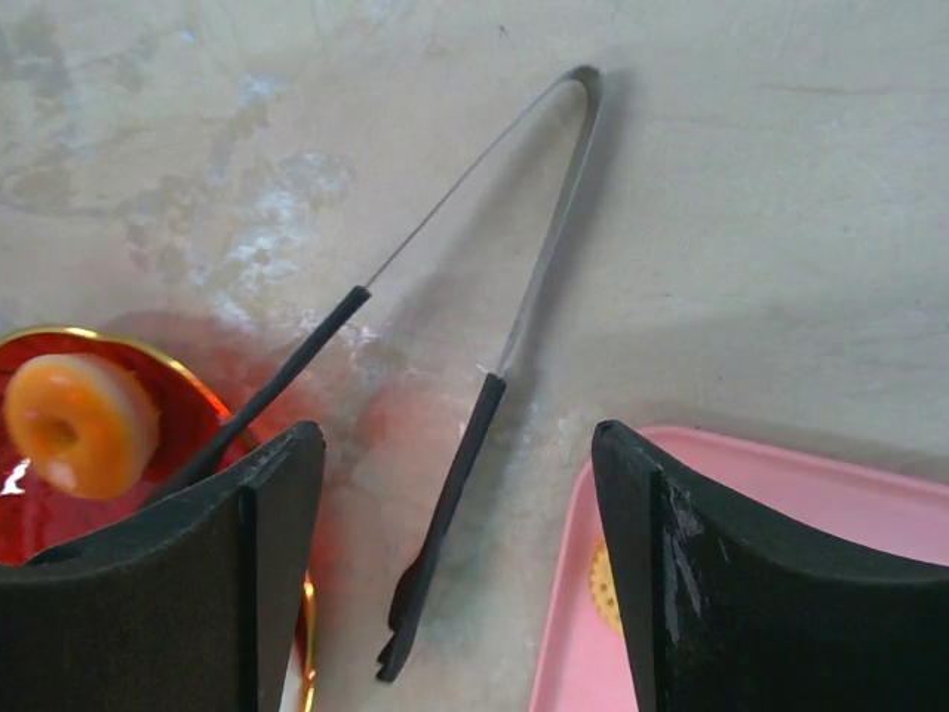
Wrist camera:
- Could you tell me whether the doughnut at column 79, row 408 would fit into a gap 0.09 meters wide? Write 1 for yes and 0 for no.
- 1
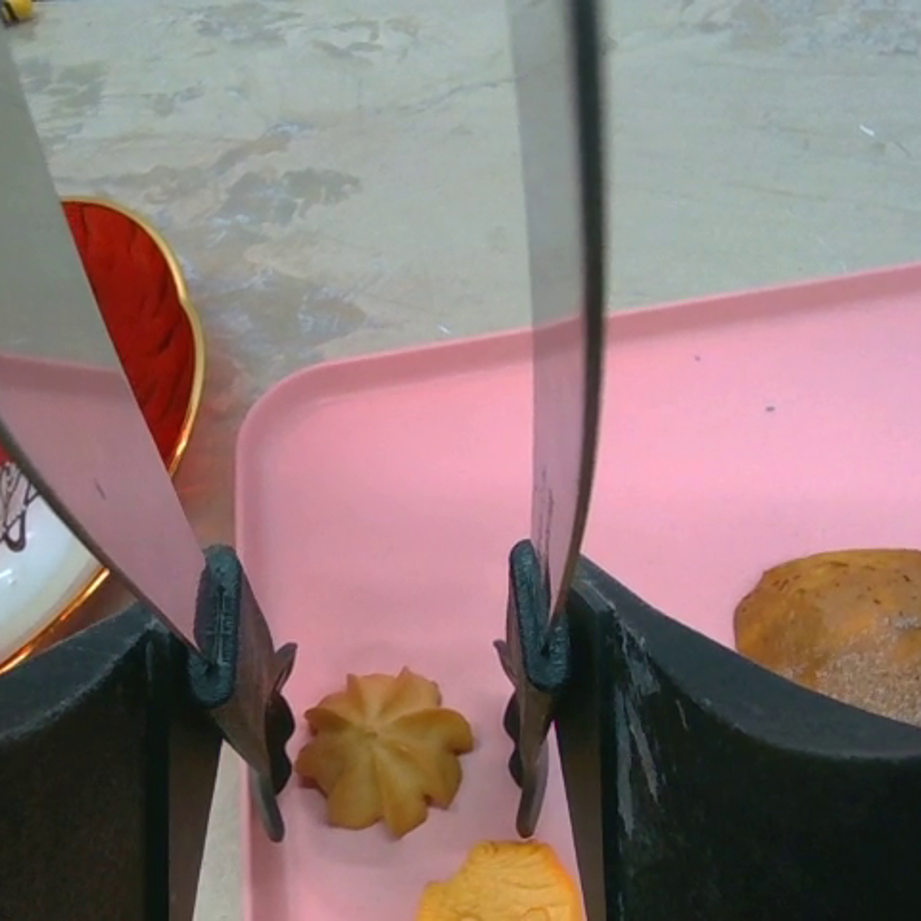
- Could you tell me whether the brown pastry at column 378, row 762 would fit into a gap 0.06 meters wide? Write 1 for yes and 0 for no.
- 1
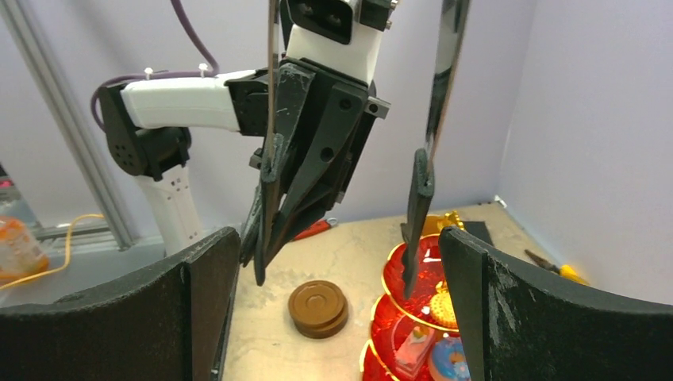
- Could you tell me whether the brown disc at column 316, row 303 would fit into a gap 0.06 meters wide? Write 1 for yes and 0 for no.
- 0
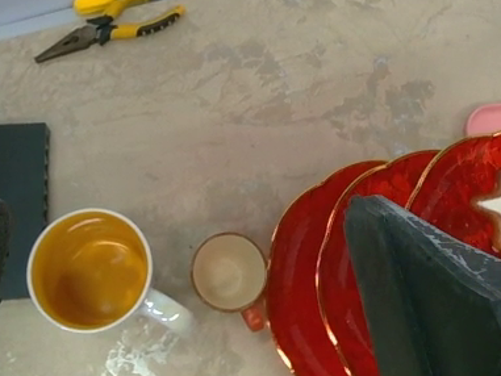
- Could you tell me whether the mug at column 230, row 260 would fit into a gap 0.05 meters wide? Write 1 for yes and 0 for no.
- 0
